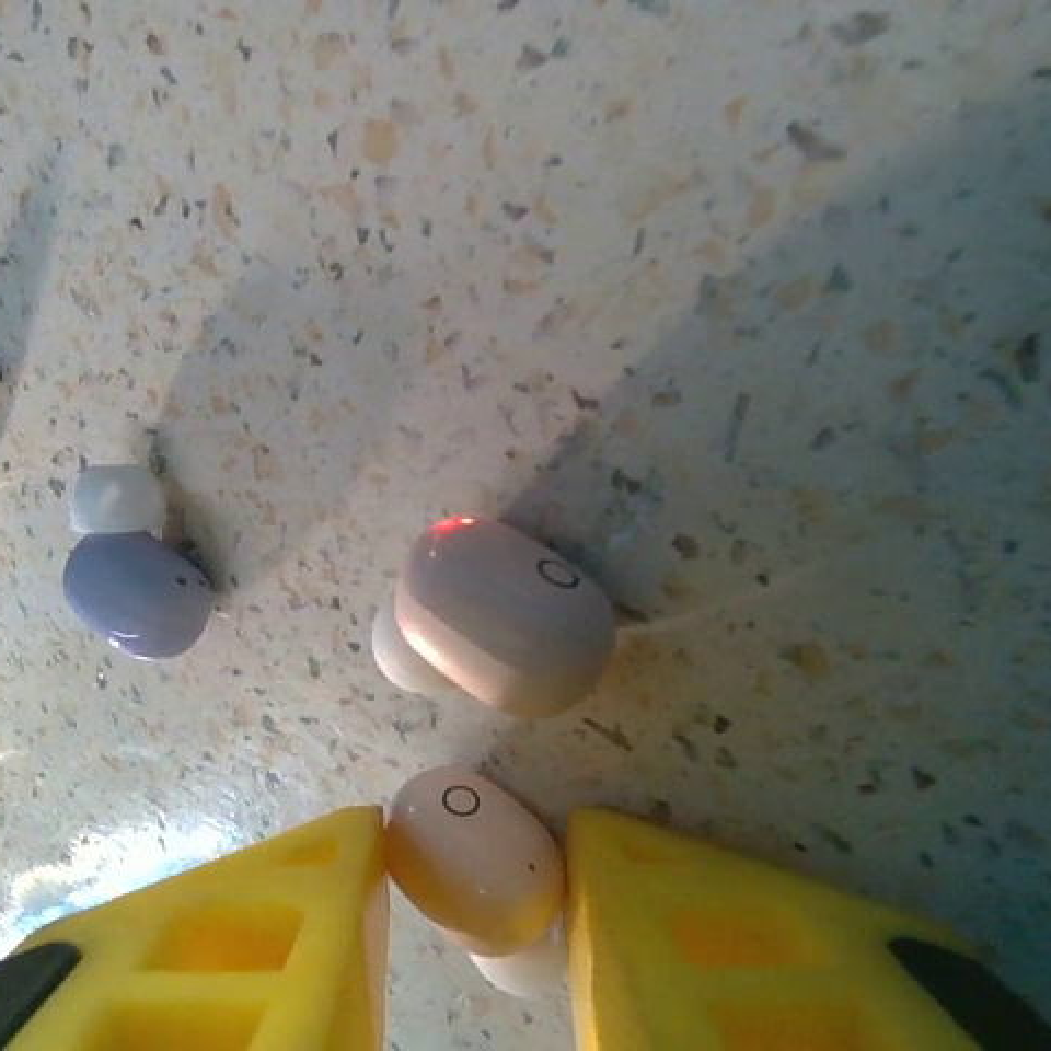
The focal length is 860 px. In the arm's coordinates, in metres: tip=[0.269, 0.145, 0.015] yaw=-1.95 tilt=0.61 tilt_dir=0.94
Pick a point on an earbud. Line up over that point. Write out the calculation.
Earbud: at (474, 850)
Going straight down, the gripper lands at: (477, 852)
Error right in the picture ≈ 0.003 m
Error up in the picture ≈ 0.004 m
Picture right, in the arm's axes = (cos(yaw), sin(yaw)) = (cos(-1.95), sin(-1.95)) = (-0.370, -0.929)
Picture up, in the arm's axes = (-sin(yaw), cos(yaw)) = (0.929, -0.370)
Move = error right * picture right + error up * picture up = 0.003 * (-0.370, -0.929) + 0.004 * (0.929, -0.370) = (0.003, -0.004) m
Goal = tip + move = (0.269, 0.145) + (0.003, -0.004) = (0.272, 0.141) m
Length of the move = sqrt(0.003^2 + (-0.004)^2) = 0.005 m
Lined up to begin with (within 0.02 m)? 0.005 < 0.02, so yes
